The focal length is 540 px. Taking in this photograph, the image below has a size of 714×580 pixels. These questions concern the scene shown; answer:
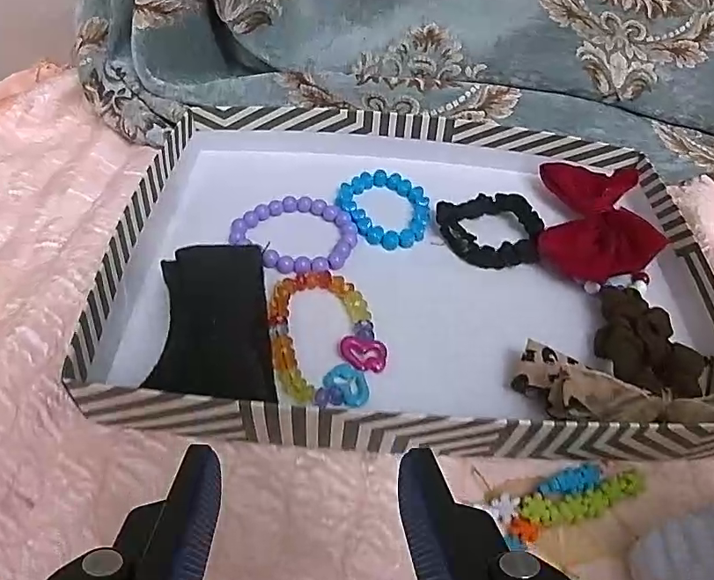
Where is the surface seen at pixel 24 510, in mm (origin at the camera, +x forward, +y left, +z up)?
(184, 140, -92)

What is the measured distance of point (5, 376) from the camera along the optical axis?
210 mm

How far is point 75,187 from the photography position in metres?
0.351

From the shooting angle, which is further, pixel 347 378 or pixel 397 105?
pixel 397 105

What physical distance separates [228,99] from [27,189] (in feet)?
0.570

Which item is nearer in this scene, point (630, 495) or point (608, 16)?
point (630, 495)

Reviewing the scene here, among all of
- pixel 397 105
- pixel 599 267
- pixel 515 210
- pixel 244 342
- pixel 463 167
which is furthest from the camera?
pixel 397 105

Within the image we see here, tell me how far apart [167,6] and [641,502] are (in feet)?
1.504

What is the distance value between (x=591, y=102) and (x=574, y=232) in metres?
0.189

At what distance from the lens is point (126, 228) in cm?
27.1

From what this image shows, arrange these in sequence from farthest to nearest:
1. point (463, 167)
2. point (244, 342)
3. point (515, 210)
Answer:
point (463, 167), point (515, 210), point (244, 342)

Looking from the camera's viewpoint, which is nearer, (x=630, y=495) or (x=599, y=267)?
(x=630, y=495)

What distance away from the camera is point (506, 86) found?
42.1 centimetres

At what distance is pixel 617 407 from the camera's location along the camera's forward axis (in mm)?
216

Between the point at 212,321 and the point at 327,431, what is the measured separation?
0.070 metres

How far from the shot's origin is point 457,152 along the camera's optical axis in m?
0.370

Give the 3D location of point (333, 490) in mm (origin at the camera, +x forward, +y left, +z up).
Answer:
(211, 9, -82)

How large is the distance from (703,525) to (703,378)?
3.61 inches

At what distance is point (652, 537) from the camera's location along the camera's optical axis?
0.587ft

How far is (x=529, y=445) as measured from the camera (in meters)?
0.213

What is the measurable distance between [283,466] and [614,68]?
16.43 inches

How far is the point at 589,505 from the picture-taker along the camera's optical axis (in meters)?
0.207

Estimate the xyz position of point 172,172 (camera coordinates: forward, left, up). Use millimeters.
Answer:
(324, 115, 76)
